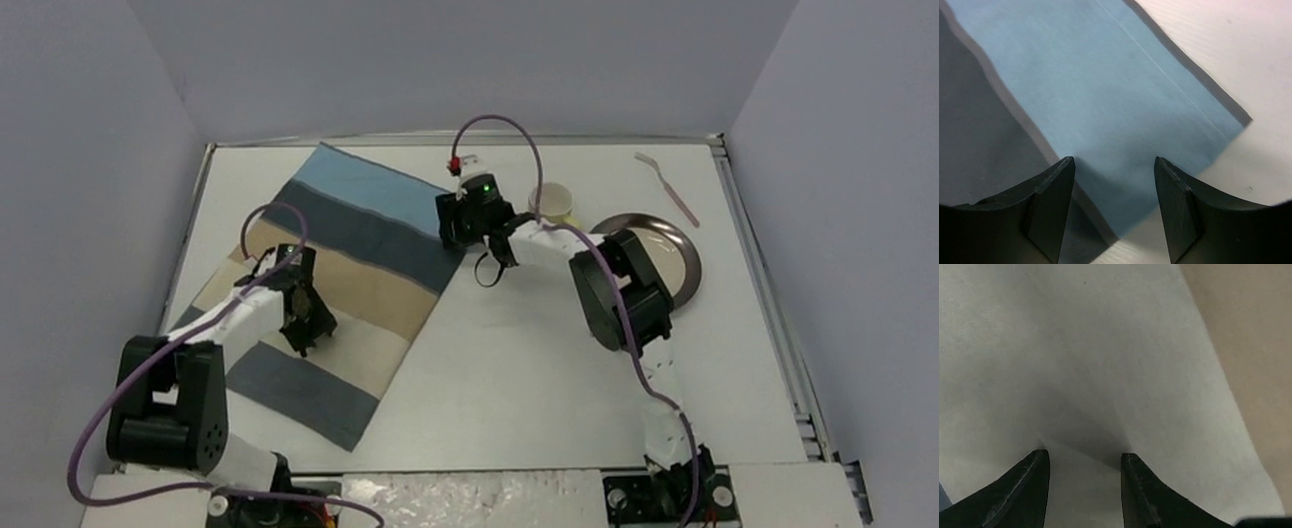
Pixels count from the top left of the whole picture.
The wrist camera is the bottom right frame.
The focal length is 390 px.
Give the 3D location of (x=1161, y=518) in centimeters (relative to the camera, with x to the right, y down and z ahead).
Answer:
(1.0, 2.6, 8.1)

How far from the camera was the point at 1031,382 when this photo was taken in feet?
0.43

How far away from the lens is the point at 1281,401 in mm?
142

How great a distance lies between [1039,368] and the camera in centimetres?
13.0

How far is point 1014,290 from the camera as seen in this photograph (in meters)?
0.12

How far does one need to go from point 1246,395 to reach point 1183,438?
28 millimetres

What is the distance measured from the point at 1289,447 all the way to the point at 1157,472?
0.174 ft

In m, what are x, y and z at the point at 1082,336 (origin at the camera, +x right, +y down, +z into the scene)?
(-0.011, -0.019, 0.128)

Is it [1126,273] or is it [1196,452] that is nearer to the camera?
[1126,273]

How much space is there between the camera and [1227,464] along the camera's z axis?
0.15 meters

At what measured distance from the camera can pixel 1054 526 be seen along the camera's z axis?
0.509 feet

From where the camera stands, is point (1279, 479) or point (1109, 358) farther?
point (1279, 479)

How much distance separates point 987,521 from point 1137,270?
0.277 ft

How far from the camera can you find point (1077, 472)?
0.15 meters

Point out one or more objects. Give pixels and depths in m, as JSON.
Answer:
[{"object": "cloth", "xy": [985, 322], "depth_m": 0.121}]

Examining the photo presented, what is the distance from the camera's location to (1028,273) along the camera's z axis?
0.12 metres
